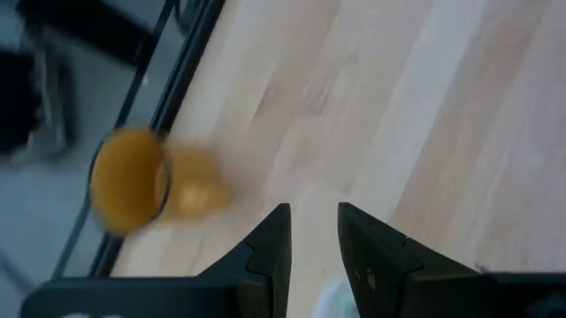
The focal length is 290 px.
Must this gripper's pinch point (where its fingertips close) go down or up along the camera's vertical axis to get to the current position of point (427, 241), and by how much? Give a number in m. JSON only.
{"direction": "down", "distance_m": 0.055}

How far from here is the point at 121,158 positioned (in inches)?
11.89

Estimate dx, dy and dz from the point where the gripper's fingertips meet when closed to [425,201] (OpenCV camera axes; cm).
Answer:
(12.2, 1.9, 15.9)

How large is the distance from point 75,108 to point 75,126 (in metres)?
0.121

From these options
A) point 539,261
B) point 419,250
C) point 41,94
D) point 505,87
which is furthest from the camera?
point 41,94

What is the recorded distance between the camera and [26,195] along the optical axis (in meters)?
1.852

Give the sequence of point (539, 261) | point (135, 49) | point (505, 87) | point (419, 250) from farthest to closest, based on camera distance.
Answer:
point (135, 49)
point (505, 87)
point (539, 261)
point (419, 250)

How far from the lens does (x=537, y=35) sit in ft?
0.831

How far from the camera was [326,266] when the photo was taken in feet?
0.965

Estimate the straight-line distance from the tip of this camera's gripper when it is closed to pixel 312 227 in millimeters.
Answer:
202

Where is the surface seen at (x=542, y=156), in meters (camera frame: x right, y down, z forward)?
(0.219, -0.004, 0.242)

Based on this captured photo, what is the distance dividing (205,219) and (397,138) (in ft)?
0.785

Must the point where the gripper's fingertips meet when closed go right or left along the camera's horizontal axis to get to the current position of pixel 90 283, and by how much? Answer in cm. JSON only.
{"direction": "left", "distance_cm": 3.4}

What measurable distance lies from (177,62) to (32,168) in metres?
2.137

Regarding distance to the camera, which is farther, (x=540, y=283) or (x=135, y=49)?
(x=135, y=49)

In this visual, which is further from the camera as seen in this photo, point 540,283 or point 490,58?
point 490,58

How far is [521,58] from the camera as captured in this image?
0.255 meters

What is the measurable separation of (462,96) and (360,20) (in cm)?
13.3

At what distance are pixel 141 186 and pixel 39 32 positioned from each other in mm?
2254

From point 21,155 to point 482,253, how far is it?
7.249 ft

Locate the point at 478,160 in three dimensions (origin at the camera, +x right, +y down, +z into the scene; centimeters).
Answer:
(17.6, -0.1, 25.8)

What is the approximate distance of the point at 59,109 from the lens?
174.0cm

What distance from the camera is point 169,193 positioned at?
0.858ft

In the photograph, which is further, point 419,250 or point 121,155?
point 121,155

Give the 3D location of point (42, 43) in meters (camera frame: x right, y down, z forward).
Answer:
(-1.539, -0.748, 1.793)

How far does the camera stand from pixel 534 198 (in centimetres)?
24.0

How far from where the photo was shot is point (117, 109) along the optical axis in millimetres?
1646
